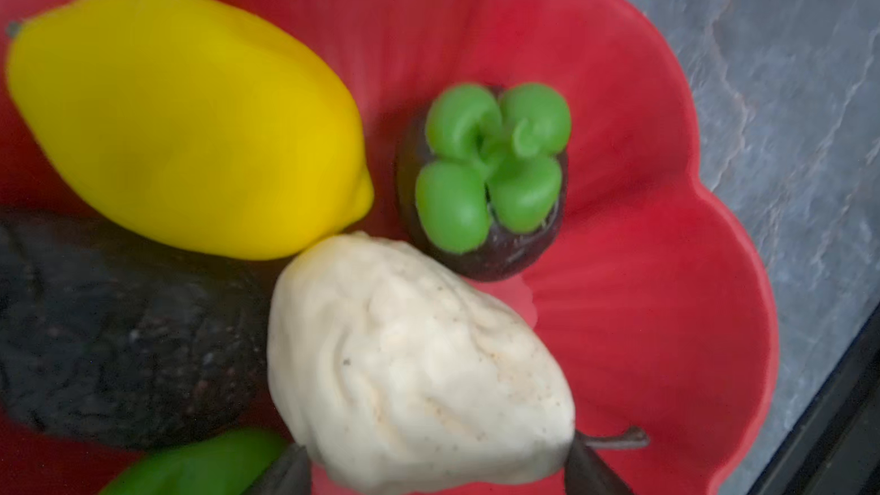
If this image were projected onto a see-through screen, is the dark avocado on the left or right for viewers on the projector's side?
left
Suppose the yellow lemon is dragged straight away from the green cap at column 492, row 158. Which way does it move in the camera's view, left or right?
left
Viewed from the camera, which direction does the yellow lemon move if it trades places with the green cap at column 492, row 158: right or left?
right
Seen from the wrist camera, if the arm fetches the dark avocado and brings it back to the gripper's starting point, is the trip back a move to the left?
no
